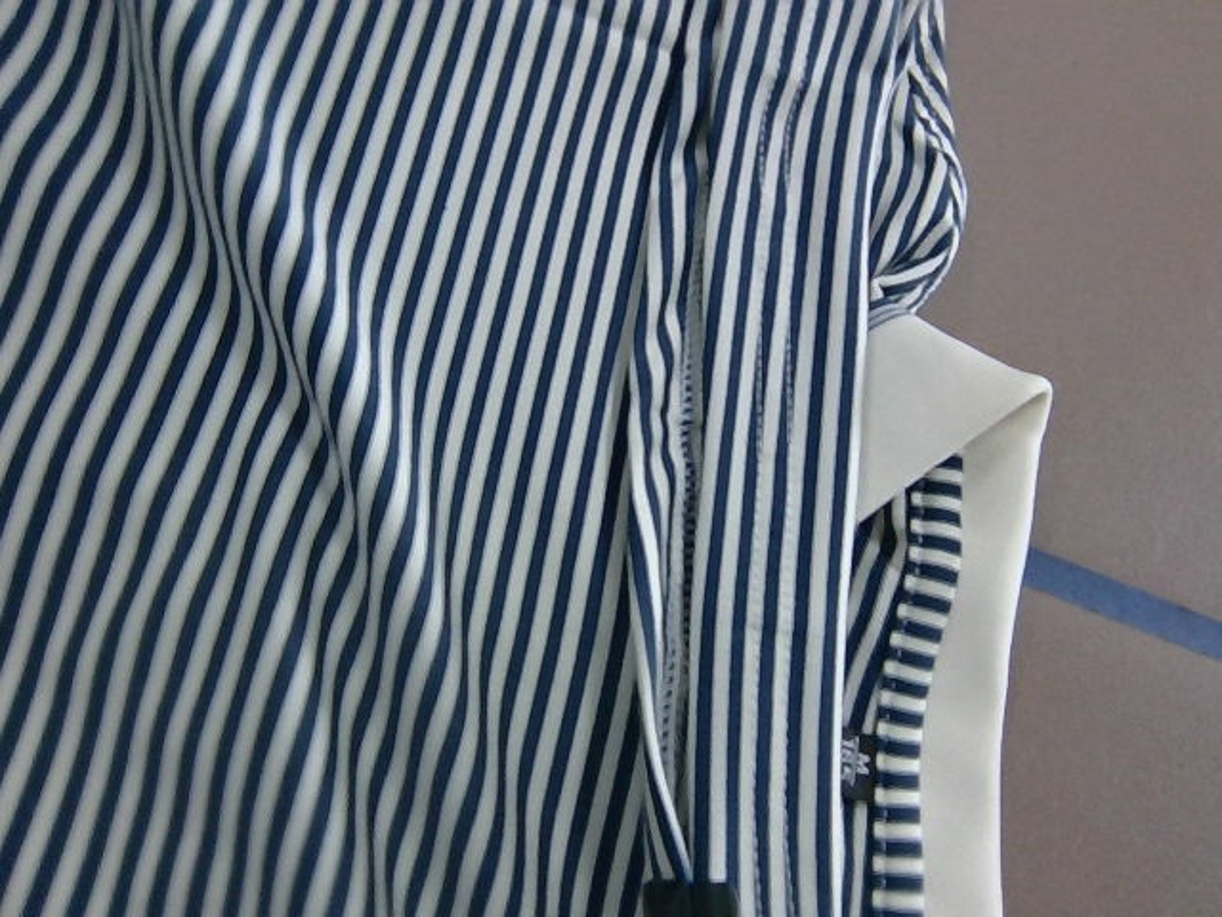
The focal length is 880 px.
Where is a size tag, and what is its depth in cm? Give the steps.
Location: (860, 746)
Endpoints: (858, 734), (858, 799)
Span in the image = 799 − 734 = 65 px
Physical span ≈ 1.3 cm
Distance = focal length × physical span / span in the image = 880 × 1.3 / 65 = 17.6 cm
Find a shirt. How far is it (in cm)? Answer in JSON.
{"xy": [499, 449], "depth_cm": 17.7}
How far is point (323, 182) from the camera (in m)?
0.179
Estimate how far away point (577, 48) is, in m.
0.201
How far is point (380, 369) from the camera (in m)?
0.170
